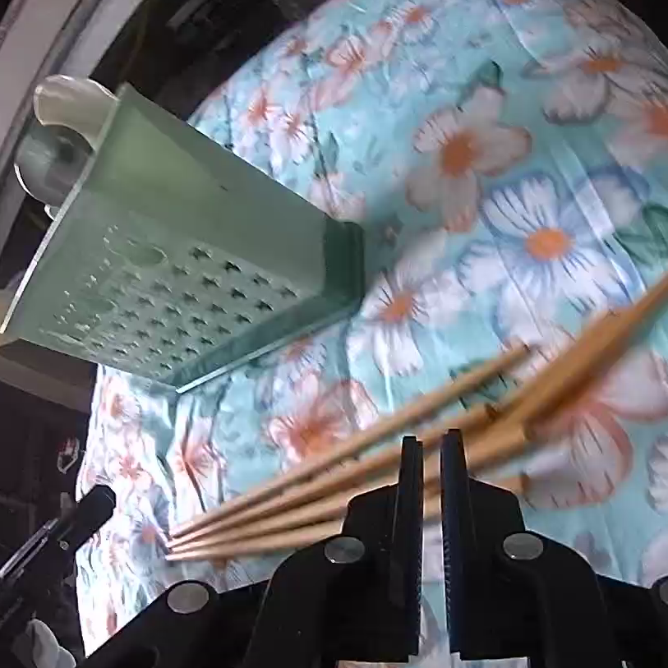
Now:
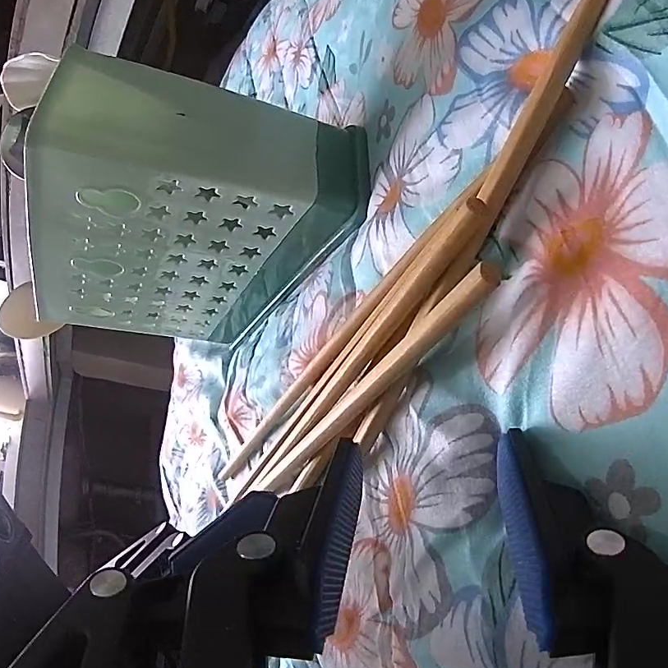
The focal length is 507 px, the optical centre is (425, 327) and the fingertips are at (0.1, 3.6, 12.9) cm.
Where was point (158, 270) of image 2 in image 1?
[148, 317]
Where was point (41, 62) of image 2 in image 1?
[88, 87]
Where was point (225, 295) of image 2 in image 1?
[198, 348]
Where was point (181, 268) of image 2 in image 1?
[171, 319]
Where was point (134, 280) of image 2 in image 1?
[119, 320]
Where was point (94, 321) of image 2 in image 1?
[55, 344]
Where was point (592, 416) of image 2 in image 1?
[562, 501]
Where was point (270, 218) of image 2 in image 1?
[274, 296]
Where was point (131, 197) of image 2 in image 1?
[159, 254]
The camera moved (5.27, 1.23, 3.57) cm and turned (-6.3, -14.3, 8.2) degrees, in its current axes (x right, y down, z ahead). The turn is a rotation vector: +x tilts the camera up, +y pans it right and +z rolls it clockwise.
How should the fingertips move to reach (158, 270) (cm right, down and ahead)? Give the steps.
In image 1: (148, 317)
Lens distortion: large, but it mostly cancels out here
Without the rotation = (148, 317) rotated by (6.3, 14.3, -8.2) degrees = (292, 292)
Parallax in x = 292 - 158 = 134 px
Pixels from centre = 292 - 425 = -133 px
Depth = (focal length × move right - pixels from centre × move ahead) / parallax = (507 × 5.27 - (-133) × 3.57) / 134 = (2671.89 - (-474.81)) / 134 = 3146.7 / 134 = 23.5 cm
Right of the camera ≈ -13.9 cm
Down from the camera ≈ -2.9 cm
From the fingertips = (right, down, depth) - fingertips = (-13.9, -2.9, 23.5) - (0.1, 3.6, 12.9) = (-14.0, -6.5, 10.6) cm
Between the fingers? no
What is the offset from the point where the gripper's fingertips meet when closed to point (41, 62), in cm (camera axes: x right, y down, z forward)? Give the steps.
In image 1: (88, 87)
Lens distortion: too large to triangulate
Estimated depth ≈ 15.0 cm
Right of the camera ≈ -16.8 cm
Down from the camera ≈ -11.6 cm
From the fingertips = (right, down, depth) - fingertips = (-16.8, -11.6, 15.0) - (0.1, 3.6, 12.9) = (-16.9, -15.2, 2.1) cm
Between the fingers? no
